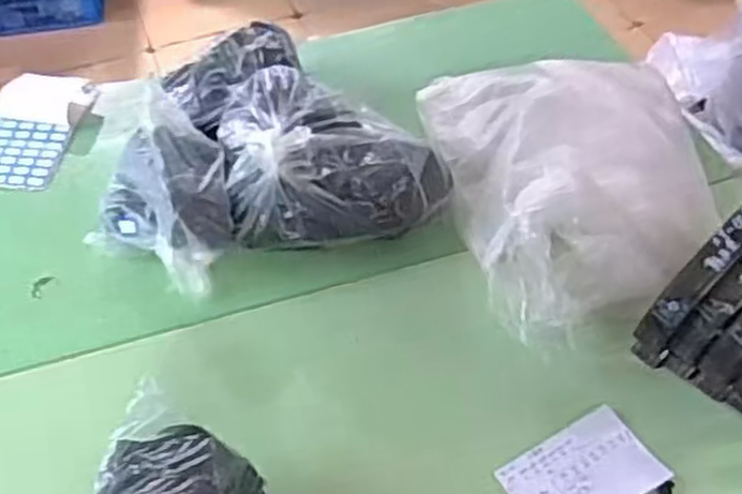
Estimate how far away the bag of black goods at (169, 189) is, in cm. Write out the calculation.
Endpoints: (113, 88), (204, 296)
Real span: about 29.7 cm
Span in the image = sqrt((204 - 113)^2 + (296 - 88)^2) = 227 px
Focal length: about 770 px
Depth = focal length * real span / span in the image = 770 * 29.7 / 227 = 100.7 cm
